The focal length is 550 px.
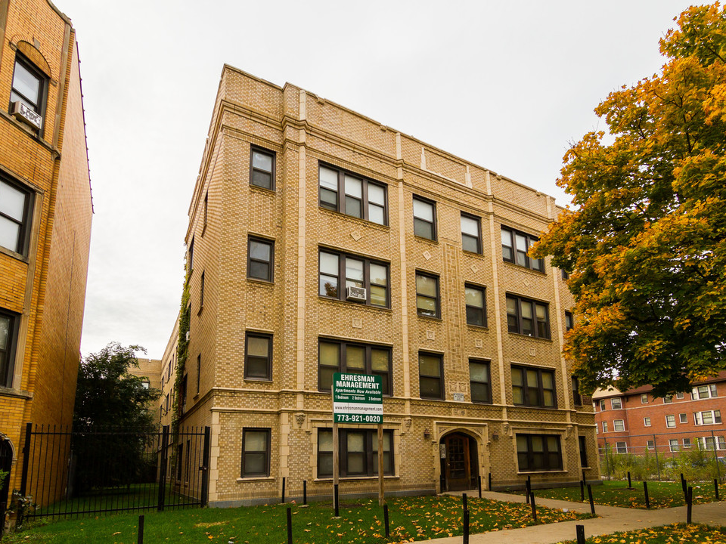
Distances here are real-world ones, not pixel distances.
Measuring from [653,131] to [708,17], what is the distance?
2.93 meters

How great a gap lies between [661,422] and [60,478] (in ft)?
176

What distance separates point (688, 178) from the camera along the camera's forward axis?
11.9 metres

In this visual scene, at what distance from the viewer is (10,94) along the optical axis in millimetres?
13712

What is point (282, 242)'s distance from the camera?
64.2 ft

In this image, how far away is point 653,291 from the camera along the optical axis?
517 inches

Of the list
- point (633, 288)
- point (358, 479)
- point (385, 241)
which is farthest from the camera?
point (385, 241)

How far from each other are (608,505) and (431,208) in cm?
1310

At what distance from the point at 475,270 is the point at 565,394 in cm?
751

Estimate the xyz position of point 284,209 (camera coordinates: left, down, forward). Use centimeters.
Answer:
(279, -223, 1982)

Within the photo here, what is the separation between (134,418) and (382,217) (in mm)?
19892

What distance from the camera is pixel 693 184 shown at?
11.9 metres

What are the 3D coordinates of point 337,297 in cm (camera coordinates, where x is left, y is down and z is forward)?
(91, 91, 2009)

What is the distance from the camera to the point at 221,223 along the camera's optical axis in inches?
737

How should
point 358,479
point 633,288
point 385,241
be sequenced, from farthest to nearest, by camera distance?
point 385,241, point 358,479, point 633,288

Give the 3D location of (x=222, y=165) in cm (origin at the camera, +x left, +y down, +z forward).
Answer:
(479, -363, 1905)

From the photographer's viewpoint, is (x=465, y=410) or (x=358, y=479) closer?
(x=358, y=479)

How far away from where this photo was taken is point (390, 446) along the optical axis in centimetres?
1978

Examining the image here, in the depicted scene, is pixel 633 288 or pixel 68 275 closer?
pixel 633 288

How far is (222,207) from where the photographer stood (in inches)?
737

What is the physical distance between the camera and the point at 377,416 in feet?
47.9

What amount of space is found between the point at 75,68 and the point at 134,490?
62.3 feet

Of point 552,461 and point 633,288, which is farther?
point 552,461
